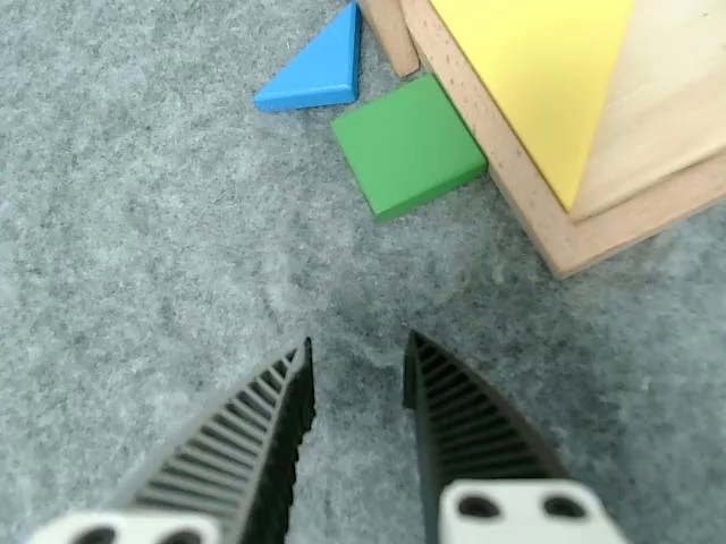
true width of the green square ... 1.4 in.
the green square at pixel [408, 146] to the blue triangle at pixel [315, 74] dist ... 1.6 in.
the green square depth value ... 5.9 in.
